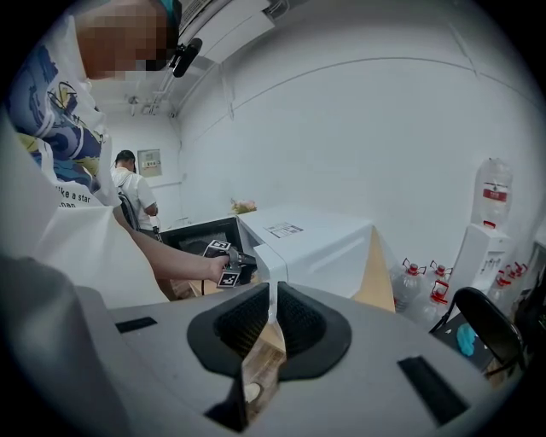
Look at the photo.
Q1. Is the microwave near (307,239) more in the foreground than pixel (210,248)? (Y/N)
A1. Y

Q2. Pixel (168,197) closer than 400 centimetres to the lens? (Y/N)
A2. Y

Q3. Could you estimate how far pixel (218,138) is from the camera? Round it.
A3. Pixel (218,138) sits about 154 centimetres away.

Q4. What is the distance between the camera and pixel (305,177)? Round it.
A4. Close to 106 centimetres.

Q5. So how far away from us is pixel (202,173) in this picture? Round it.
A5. 194 centimetres from the camera.

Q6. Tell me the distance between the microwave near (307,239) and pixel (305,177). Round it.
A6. roughly 92 centimetres

